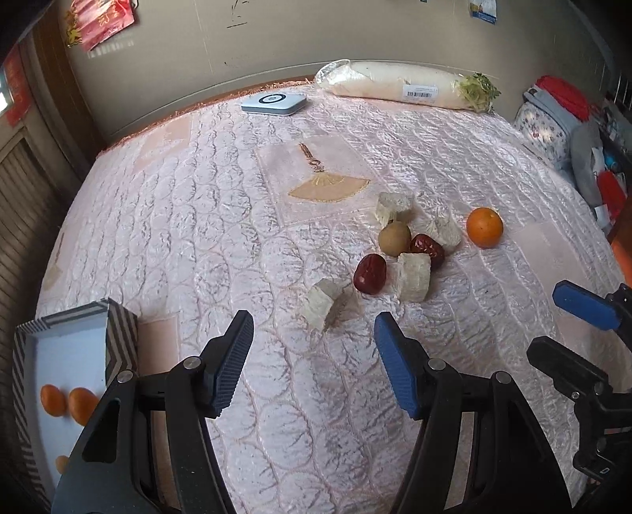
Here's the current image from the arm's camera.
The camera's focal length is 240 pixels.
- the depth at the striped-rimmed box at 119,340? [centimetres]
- 12 centimetres
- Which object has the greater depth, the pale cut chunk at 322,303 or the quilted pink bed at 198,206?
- The quilted pink bed
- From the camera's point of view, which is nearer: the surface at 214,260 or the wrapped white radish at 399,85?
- The surface at 214,260
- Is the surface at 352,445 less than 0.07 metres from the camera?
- No
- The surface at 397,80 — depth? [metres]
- 0.28 metres
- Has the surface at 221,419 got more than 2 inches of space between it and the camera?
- Yes
